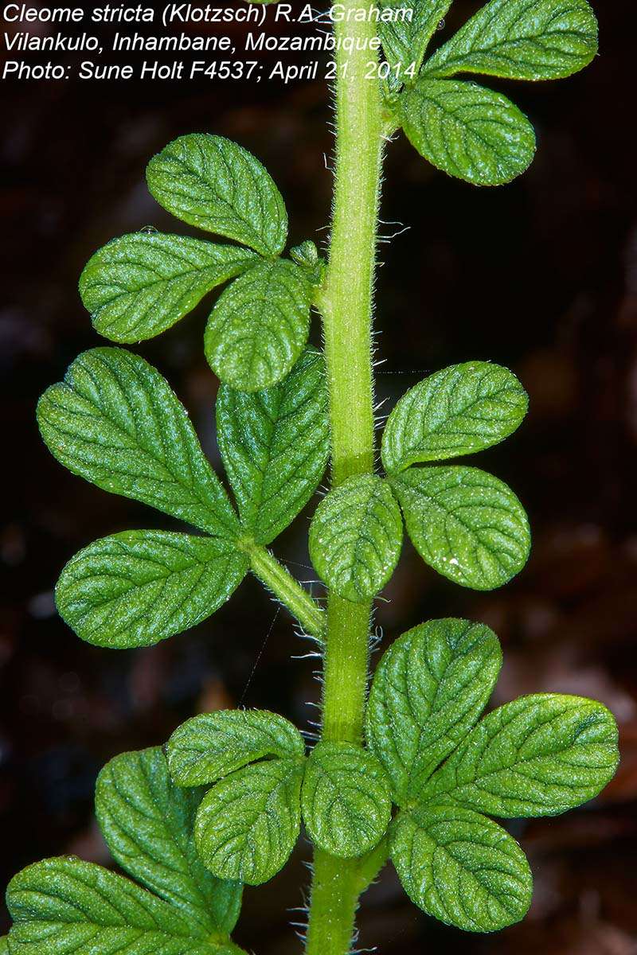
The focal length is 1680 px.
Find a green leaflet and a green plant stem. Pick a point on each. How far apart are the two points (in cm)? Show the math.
Green leaflet: at (133, 439), depth ≈ 10.1 cm
Green plant stem: at (287, 590), depth ≈ 10.0 cm
Difference across the image ≈ 1.3 cm
Depth difference = 10.1 - 10.0 = 0.1 cm
Total distance = √(difference across the image² + depth difference²) = √(1.3² + 0.1²) = 1.3 cm
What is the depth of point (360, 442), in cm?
9.5
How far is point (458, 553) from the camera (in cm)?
8.8
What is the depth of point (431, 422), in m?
0.094
